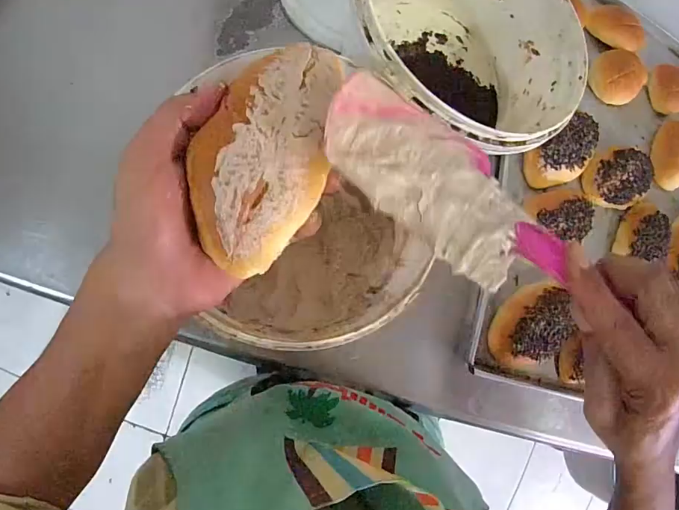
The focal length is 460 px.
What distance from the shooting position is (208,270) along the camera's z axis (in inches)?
9.30

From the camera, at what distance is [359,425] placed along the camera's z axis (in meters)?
0.340

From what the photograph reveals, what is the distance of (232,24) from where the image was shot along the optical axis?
494 millimetres

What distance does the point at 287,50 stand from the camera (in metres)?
0.234

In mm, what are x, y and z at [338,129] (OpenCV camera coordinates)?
(1, -57, 206)

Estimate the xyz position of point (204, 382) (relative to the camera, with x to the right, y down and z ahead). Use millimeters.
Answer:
(-403, 387, 1308)

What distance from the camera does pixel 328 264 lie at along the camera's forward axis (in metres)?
0.418

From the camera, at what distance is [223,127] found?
8.44 inches

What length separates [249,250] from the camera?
22.4 cm

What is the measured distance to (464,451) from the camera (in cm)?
130.3

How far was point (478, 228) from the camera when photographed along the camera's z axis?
8.44 inches

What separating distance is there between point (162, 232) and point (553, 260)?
0.654 feet

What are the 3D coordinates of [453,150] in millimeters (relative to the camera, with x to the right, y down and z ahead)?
(57, -51, 217)
